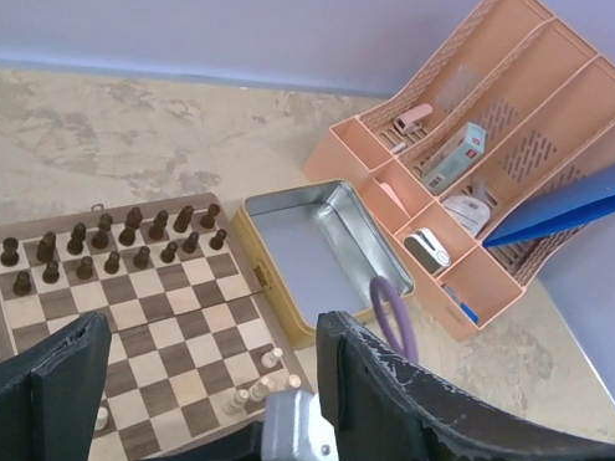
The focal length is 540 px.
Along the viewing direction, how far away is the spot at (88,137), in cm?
64.7 cm
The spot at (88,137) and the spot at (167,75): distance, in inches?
7.5 in
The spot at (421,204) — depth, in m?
0.749 m
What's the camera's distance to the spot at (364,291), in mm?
711 mm
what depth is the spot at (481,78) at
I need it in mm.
882 mm
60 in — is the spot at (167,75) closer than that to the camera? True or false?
true
